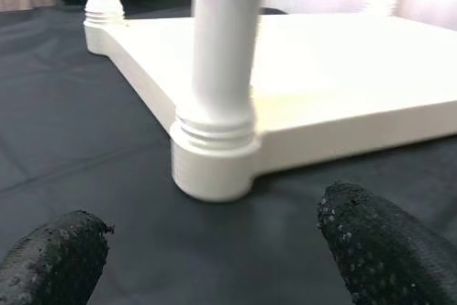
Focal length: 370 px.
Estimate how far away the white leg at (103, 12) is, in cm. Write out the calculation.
Physical span ≈ 4.2 cm
Endpoints: (85, 12), (123, 12)
Span in pixels = 123 − 85 = 38 px
Depth = focal length × physical span ÷ span in pixels = 370 × 4.2 ÷ 38 = 40.9 cm
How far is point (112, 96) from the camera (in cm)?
33.4
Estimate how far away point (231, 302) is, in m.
0.156
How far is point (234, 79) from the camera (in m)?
0.195
